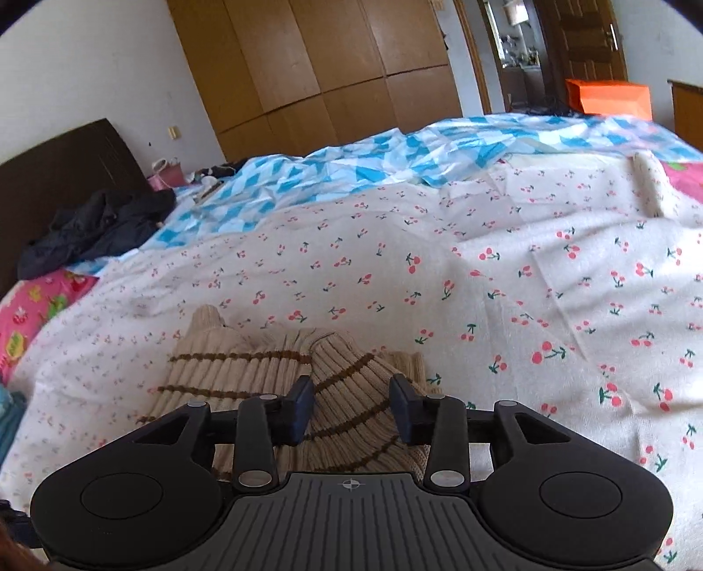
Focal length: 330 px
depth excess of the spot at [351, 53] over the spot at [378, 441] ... 1.45 metres
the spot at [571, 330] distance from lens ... 0.17 metres
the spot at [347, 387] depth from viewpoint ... 0.14 metres
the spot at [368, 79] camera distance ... 1.68 metres
